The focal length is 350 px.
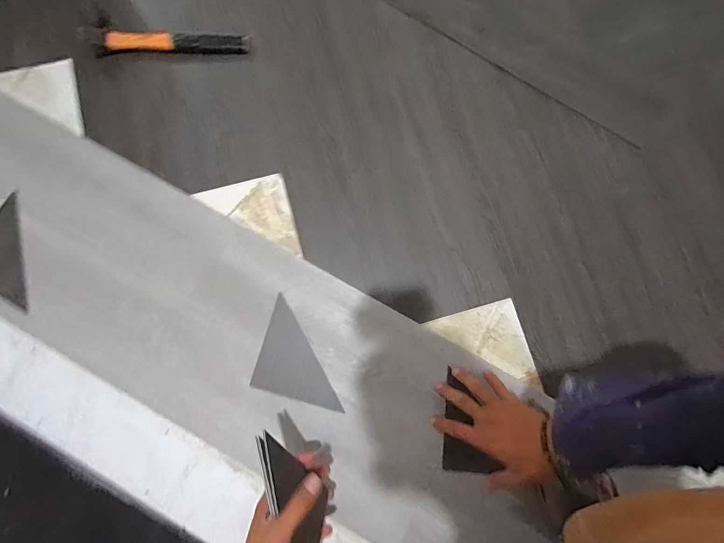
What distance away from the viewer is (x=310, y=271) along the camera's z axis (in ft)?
1.85

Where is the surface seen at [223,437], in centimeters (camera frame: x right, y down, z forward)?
(-20.6, 24.6, 52.4)

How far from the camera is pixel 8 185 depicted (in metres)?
0.58

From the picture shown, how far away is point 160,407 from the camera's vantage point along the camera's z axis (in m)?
0.53

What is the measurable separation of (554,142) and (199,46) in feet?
2.16

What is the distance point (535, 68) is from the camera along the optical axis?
673 millimetres

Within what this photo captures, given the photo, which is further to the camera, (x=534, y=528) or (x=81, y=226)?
(x=81, y=226)

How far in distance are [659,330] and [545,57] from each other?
526 mm

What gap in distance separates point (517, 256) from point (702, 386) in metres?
0.29

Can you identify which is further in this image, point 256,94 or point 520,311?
point 256,94

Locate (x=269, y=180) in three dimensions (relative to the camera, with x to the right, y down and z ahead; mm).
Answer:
(-156, -154, 598)

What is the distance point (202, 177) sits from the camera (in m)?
0.59

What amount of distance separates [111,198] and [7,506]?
472mm

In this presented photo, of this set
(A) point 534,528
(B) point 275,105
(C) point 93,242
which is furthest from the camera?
(B) point 275,105

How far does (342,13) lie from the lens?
0.67 meters

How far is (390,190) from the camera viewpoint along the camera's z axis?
60.1 cm

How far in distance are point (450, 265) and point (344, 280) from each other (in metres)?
0.17

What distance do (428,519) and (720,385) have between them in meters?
0.39

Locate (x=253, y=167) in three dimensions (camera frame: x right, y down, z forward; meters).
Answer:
(-0.186, -0.178, 0.603)

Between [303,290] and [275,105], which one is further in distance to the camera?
[275,105]

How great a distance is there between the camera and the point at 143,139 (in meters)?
0.61

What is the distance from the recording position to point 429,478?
0.52m

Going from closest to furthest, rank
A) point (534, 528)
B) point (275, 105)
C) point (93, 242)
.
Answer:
point (534, 528) < point (93, 242) < point (275, 105)
